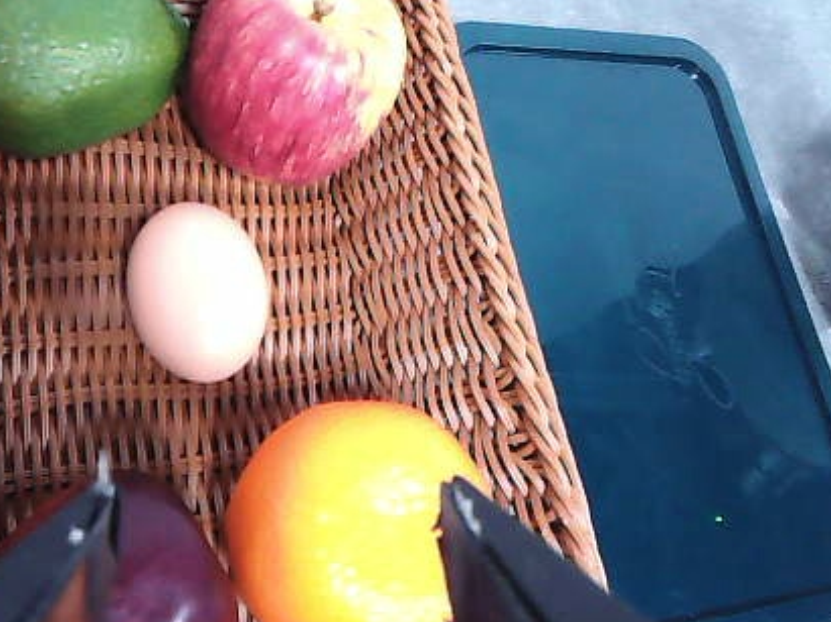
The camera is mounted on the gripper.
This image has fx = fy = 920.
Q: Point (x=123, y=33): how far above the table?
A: approx. 6.4 centimeters
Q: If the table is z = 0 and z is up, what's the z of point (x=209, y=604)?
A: approx. 6.6 centimeters
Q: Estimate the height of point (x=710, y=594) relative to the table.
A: approx. 0.0 centimeters
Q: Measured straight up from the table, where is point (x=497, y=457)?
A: approx. 4.7 centimeters
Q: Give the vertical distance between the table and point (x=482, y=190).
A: approx. 6.2 centimeters
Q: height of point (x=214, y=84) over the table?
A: approx. 5.6 centimeters
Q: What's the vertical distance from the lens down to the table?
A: approx. 29.8 centimeters
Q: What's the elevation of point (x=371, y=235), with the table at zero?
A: approx. 2.3 centimeters
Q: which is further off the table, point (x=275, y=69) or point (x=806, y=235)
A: point (x=275, y=69)
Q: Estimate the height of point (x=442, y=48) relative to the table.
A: approx. 6.3 centimeters
